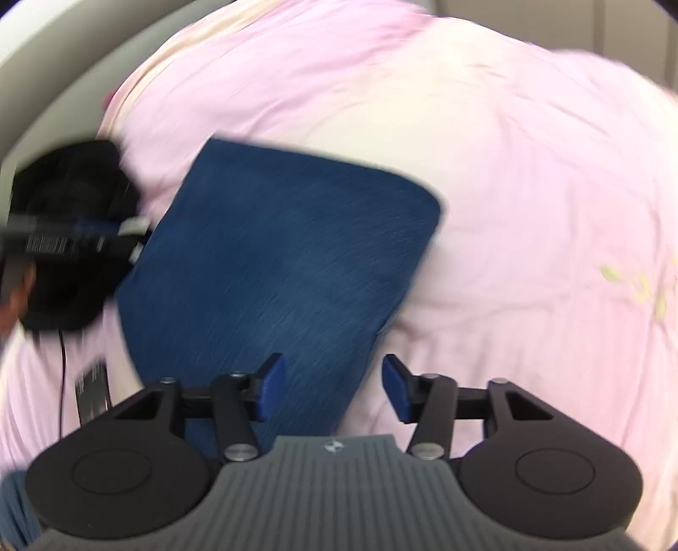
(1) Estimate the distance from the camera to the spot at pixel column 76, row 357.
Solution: ~31.8 cm.
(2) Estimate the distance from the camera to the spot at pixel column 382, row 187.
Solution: ~21.9 cm.
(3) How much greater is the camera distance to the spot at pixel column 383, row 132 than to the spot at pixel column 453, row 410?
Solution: ~25.5 cm.
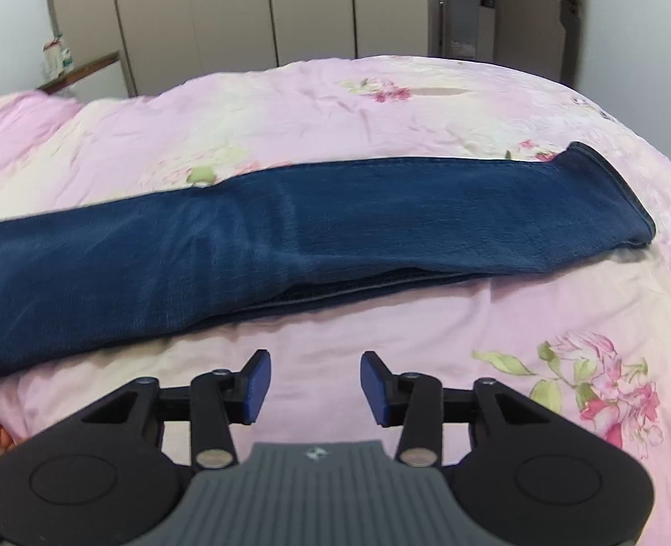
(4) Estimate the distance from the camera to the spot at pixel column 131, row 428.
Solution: ~6.0 cm.
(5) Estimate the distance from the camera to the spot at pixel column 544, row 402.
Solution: ~14.4 cm.
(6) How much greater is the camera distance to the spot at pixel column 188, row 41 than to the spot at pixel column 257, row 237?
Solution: ~119.7 cm.
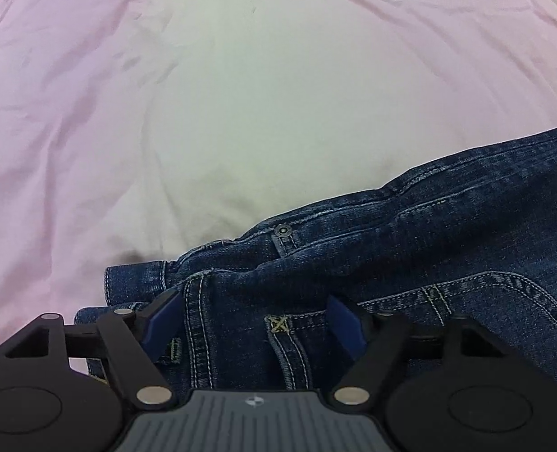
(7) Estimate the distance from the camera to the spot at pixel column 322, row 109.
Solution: ~22.0 cm.
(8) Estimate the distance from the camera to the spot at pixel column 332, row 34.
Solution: ~25.1 cm.
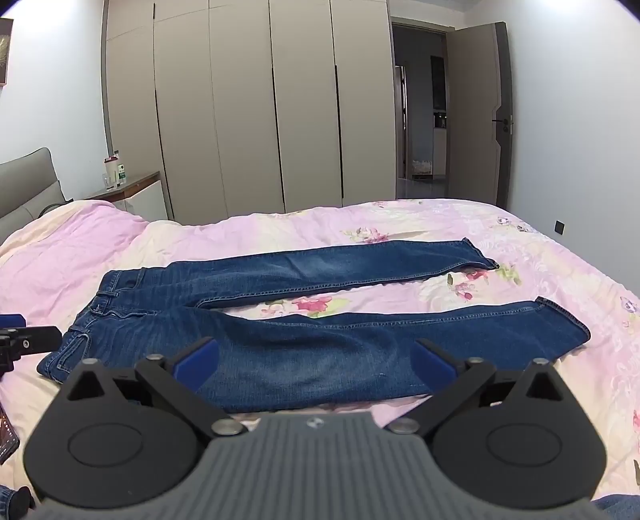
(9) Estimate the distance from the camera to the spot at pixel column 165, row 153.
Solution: ~184.2 cm.
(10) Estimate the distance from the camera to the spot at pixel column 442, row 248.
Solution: ~61.7 cm.
